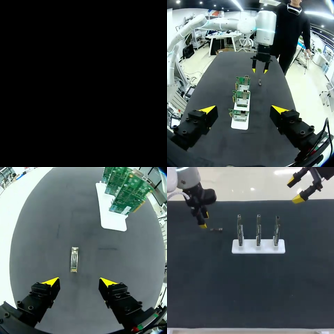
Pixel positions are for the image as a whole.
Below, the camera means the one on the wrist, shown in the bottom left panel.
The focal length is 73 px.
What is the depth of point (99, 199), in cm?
19.4
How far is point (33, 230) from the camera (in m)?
0.175
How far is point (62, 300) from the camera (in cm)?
15.3
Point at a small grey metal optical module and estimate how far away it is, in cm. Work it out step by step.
Location: (74, 259)
Edge pixels: (73, 272), (74, 247)
Apparent span = √((74 − 73)² + (272 − 247)²) = 25 px
Real span ≈ 5.7 cm
Depth = focal length × real span ÷ apparent span = 73 × 5.7 ÷ 25 = 16.6 cm
